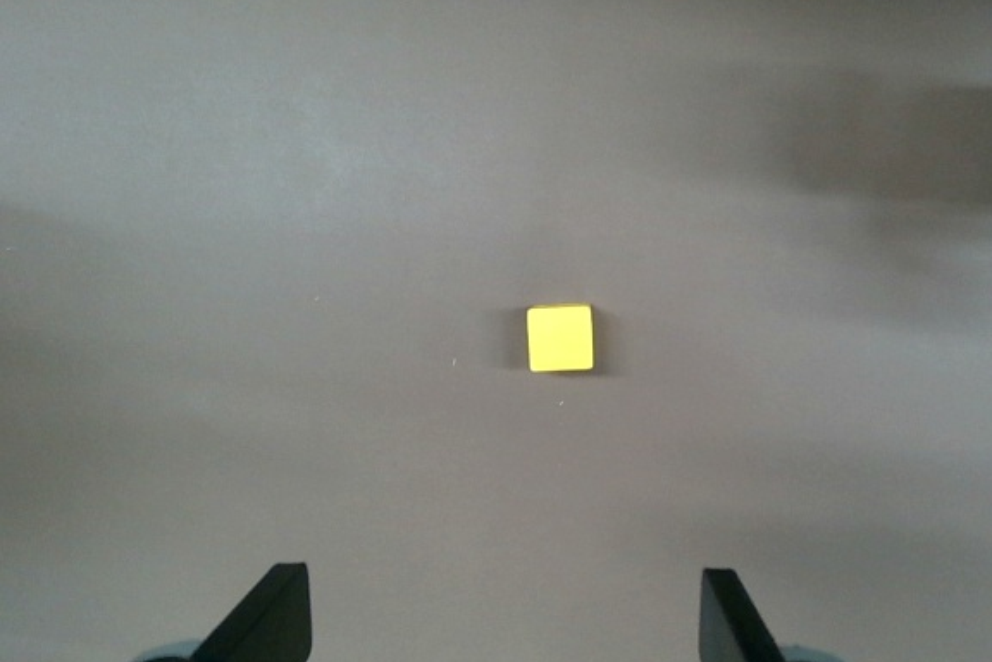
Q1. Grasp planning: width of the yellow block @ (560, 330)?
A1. That'd be about 4.8cm.

